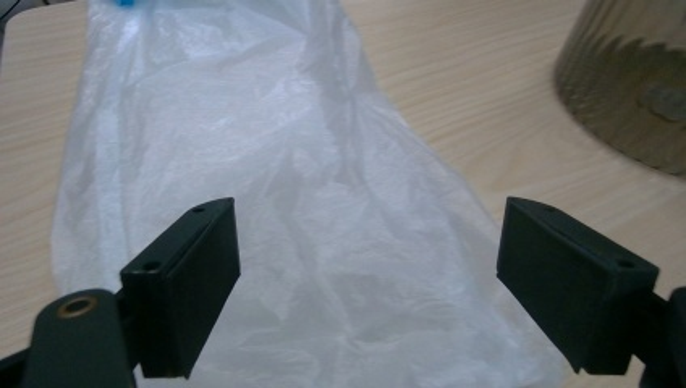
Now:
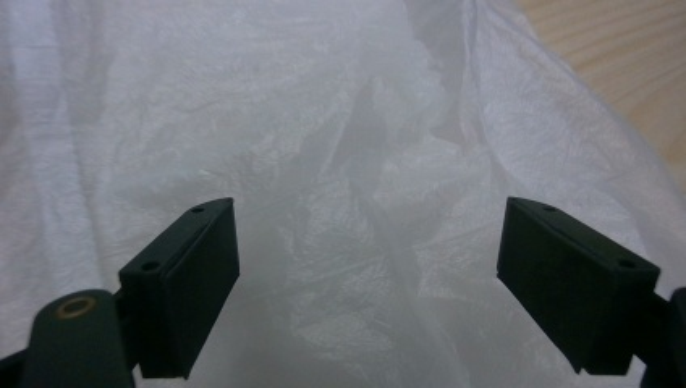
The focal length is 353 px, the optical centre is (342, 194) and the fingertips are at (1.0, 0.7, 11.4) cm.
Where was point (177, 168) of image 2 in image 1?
[179, 203]
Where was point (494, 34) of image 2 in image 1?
[370, 123]
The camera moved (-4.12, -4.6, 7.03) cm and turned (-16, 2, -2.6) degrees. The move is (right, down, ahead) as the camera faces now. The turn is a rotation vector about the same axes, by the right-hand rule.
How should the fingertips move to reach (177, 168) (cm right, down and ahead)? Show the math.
Same point in image 1: (179, 203)
Lens distortion: small
Corrected for the turn = (179, 203) rotated by (16, -2, 2.6) degrees = (160, 93)
Disparity in y = 93 - 168 = -75 px
Pixels from centre = 93 - 194 = -101 px
Depth = (focal length * move down - pixels from centre * move ahead) / disparity = (353 * (-4.6) - (-101) * 7.03) / (-75) = (-1623.8 - (-710.03)) / (-75) = -913.77 / (-75) = 12.2 cm
Right of the camera = (x - centre x) * depth / focal length = (177 - 342) * 12.2 / 353 = -5.7 cm
Down from the camera = (y - centre y) * depth / focal length = (168 - 194) * 12.2 / 353 = -0.9 cm
Offset = (right, down, depth) - fingertips = (-5.7, -0.9, 12.2) - (1.0, 0.7, 11.4) = (-6.7, -1.6, 0.8) cm
Between the fingers? no
